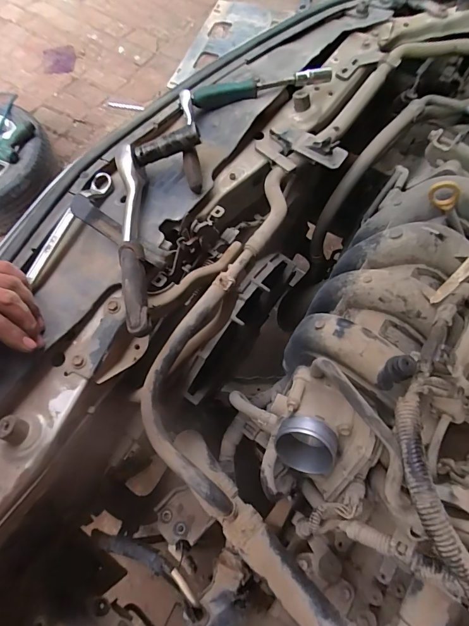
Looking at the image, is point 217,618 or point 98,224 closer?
point 98,224

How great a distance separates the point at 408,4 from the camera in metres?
0.57

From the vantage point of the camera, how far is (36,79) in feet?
5.76

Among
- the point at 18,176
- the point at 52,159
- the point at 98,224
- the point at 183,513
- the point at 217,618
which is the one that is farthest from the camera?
the point at 52,159

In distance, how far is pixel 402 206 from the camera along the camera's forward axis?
489 millimetres

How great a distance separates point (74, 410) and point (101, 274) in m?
0.15

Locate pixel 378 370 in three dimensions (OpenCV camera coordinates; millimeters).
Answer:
(149, 59, 390)

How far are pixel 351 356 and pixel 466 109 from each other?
52.0 centimetres

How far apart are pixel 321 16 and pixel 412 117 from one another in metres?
0.21

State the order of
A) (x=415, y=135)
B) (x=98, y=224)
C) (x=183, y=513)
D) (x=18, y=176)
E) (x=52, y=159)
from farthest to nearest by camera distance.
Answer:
(x=52, y=159) → (x=18, y=176) → (x=415, y=135) → (x=183, y=513) → (x=98, y=224)

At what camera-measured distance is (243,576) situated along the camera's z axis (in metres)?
0.49

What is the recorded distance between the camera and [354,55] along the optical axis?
1.832ft

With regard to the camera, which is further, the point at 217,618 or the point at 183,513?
the point at 183,513

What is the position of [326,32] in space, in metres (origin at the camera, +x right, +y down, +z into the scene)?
(0.140, -0.427, 0.571)

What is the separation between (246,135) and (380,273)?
0.25 m

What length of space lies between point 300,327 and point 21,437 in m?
0.32

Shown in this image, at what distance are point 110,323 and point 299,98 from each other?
1.272 feet

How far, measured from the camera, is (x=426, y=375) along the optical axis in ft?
1.12

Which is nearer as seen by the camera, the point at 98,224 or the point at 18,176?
the point at 98,224

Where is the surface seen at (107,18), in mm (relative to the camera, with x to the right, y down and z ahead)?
(-623, -1439, 1835)

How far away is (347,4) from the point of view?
1.877 feet

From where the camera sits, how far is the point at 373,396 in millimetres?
407

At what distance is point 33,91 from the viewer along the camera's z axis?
167.8 cm
